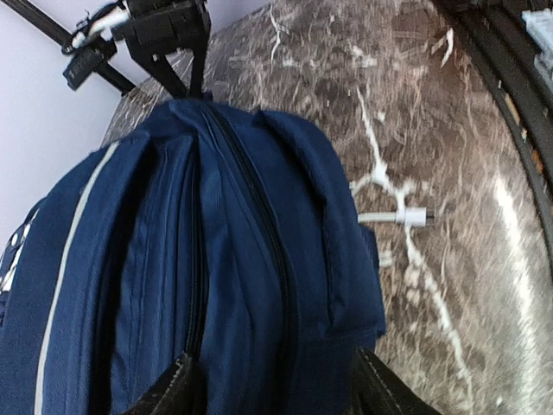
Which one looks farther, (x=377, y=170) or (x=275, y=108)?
(x=275, y=108)

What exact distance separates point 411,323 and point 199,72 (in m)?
0.249

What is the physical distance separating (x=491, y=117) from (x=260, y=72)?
28.4 cm

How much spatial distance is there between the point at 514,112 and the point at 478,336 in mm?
170

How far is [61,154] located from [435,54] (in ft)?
2.341

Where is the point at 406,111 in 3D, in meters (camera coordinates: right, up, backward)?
(0.117, 0.082, -0.225)

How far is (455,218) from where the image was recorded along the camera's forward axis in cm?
17.4

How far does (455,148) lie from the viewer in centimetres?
19.0

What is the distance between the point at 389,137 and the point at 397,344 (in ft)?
0.523

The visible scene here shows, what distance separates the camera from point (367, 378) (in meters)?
0.070

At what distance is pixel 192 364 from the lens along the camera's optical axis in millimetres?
79

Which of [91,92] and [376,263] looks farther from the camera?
[91,92]

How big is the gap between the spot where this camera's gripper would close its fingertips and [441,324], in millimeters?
123

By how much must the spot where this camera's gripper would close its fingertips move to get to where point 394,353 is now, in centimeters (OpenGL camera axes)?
(7.8, -3.8, -7.0)

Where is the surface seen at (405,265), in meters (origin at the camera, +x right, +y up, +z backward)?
(0.092, -0.038, -0.182)

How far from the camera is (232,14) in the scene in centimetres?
51.3

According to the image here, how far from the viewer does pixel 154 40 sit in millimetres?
178

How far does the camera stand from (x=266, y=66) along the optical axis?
14.36 inches

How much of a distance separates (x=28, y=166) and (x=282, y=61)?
554 millimetres

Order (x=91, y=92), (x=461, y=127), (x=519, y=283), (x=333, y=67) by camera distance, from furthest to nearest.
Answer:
(x=91, y=92)
(x=333, y=67)
(x=461, y=127)
(x=519, y=283)

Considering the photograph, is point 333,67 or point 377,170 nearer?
point 377,170

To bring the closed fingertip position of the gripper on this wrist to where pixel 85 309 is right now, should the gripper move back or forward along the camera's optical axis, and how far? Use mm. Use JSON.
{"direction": "forward", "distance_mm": 30}

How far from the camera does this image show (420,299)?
0.168 m

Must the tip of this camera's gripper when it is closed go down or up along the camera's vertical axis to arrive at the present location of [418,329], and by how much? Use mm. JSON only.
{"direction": "down", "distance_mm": 23}

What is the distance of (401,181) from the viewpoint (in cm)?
20.7

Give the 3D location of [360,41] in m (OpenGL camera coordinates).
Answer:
(0.104, 0.190, -0.289)

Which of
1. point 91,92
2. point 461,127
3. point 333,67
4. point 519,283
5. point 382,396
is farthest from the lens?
point 91,92
